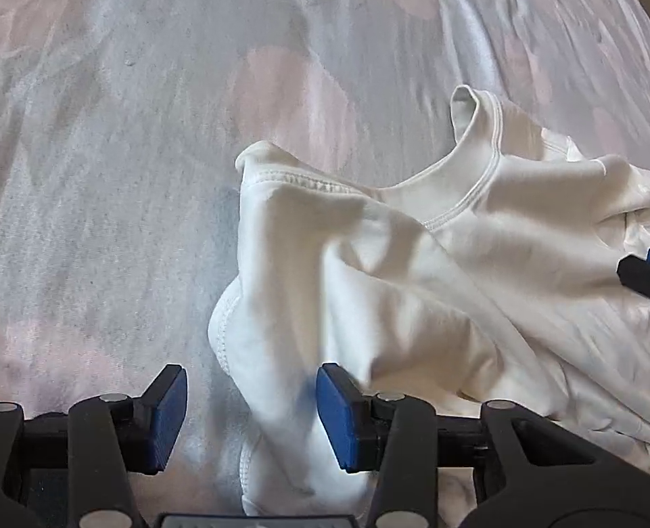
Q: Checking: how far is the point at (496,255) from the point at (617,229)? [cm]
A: 22.8 cm
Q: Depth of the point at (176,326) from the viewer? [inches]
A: 7.0 in
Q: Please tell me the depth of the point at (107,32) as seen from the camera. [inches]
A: 7.6 in
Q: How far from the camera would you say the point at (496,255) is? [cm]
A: 26.4 cm
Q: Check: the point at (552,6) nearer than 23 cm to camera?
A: no
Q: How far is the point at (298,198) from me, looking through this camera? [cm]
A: 17.0 cm
